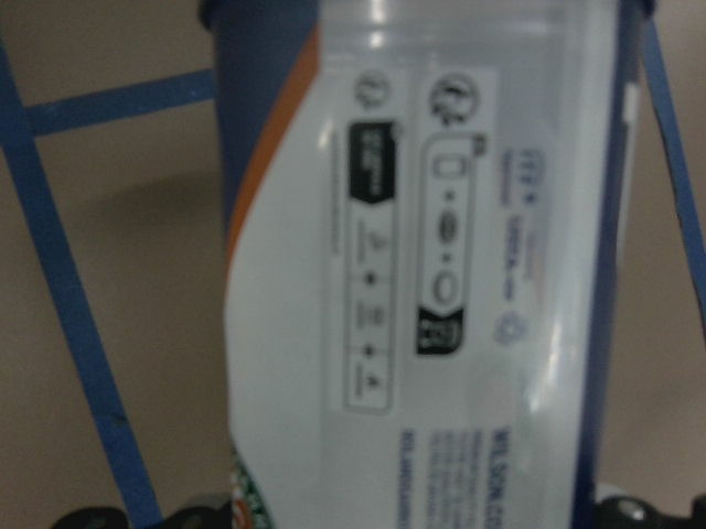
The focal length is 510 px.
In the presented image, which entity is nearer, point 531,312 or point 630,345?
point 531,312

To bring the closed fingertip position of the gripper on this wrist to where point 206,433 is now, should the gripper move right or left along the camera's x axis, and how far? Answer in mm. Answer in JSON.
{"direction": "left", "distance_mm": 64}

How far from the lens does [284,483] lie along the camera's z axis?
9.0 centimetres

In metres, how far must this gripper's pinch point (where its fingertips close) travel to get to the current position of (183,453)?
0.07

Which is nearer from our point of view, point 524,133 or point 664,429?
point 524,133

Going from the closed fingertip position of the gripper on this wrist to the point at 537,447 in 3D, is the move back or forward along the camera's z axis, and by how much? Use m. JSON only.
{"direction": "back", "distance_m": 0.060}

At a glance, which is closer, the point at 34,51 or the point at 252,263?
the point at 252,263

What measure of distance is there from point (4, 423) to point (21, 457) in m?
0.01

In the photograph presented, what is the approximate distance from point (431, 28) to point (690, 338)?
21.0 cm

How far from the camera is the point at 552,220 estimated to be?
0.09 m

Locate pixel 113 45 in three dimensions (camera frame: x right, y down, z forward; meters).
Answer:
(-0.080, -0.074, 0.170)

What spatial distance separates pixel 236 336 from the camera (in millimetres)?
92

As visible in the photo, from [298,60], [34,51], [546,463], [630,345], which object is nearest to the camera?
[298,60]

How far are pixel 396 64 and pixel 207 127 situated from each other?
116 mm

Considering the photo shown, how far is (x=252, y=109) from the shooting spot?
0.281 feet

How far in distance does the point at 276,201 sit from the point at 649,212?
192 millimetres

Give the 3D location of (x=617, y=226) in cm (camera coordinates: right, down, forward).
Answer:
(5.5, -0.8, 10.7)

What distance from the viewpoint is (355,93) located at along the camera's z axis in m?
0.08

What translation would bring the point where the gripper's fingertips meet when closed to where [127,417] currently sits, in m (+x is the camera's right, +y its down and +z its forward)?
(-0.090, -0.006, 0.015)

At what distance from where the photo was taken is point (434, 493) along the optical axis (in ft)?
0.28

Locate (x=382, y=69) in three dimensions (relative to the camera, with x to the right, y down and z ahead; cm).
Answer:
(0.4, -3.0, 7.8)

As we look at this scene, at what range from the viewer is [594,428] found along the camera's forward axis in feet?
0.38

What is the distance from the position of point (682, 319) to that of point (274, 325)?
0.682 ft

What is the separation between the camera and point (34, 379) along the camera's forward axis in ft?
0.55

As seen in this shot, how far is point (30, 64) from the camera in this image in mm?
165

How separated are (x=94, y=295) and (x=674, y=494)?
0.828 feet

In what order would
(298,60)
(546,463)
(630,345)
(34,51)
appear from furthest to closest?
(630,345)
(34,51)
(546,463)
(298,60)
